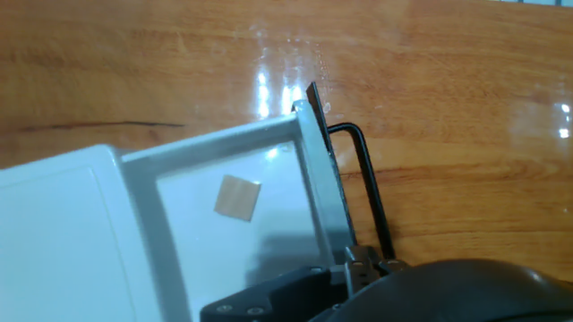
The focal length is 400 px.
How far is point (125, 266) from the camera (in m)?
0.254
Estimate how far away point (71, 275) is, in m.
0.253
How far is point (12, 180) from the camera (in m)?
0.251
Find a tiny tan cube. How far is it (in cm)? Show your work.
Location: (237, 197)
Opposite edges: (218, 193), (255, 203)
Span in the image = sqrt((255 - 218)^2 + (203 - 193)^2) = 38 px
Physical span: about 3.0 cm
Depth = focal length * physical span / span in the image = 400 * 3.0 / 38 = 31.6 cm
